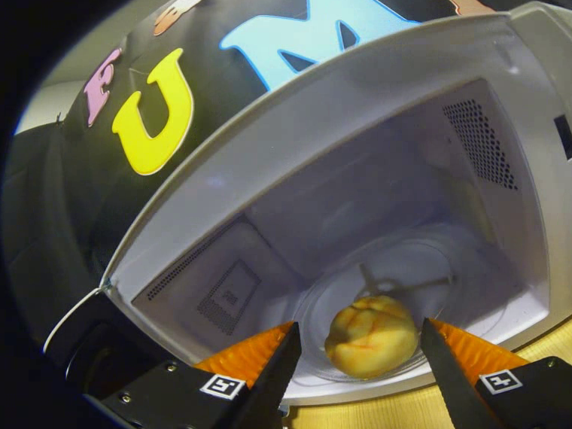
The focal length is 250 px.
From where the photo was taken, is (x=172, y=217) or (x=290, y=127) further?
(x=172, y=217)

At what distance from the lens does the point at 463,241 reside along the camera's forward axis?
0.206 m

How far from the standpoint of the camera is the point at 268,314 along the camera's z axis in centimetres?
28.5

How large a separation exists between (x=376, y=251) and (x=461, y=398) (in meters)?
0.256

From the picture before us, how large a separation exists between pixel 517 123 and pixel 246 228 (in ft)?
1.126

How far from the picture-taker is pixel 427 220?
10.90 inches

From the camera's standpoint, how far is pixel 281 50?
0.377 meters

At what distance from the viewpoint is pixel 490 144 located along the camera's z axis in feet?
0.298

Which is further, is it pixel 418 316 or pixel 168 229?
pixel 418 316

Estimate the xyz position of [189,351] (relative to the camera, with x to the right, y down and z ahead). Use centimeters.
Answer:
(-9.2, 12.4, 16.6)

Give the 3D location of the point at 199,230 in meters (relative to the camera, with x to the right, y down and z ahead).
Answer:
(-0.041, 0.008, 0.111)

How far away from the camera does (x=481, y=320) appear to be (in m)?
0.125

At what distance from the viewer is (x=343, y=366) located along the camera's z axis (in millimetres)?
127

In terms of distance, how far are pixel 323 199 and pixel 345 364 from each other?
0.810 feet

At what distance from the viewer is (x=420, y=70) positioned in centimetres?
6.3

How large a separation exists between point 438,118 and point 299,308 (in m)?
0.277

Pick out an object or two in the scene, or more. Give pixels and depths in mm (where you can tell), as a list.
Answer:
- dark door (87, 343)
- glass turntable (398, 264)
- round yellowish bun (372, 336): 126 mm

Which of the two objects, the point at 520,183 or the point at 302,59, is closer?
the point at 520,183
